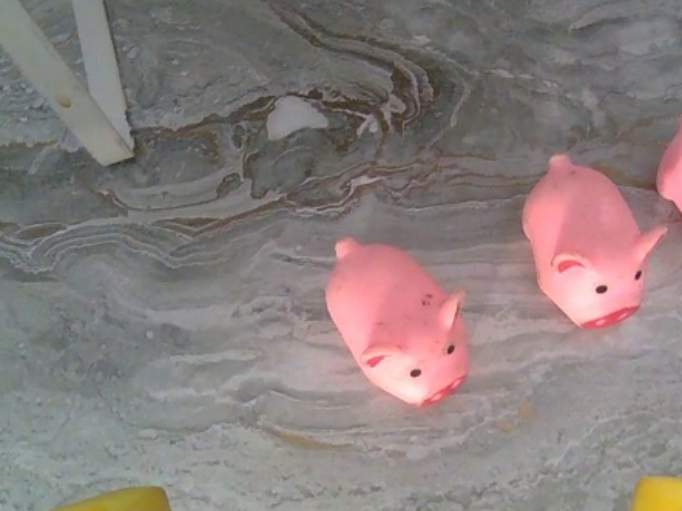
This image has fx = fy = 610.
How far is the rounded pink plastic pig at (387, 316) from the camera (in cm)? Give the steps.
Physical span ≈ 4.6 cm
Opposite edges: (330, 277), (468, 371)
Span in pixels = sqrt((468 - 330)^2 + (371 - 277)^2) = 167 px
Distance = focal length * physical span / span in pixels = 610 * 4.6 / 167 = 16.8 cm
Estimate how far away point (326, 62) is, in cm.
22.4
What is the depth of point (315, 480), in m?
0.169
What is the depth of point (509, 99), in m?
0.214
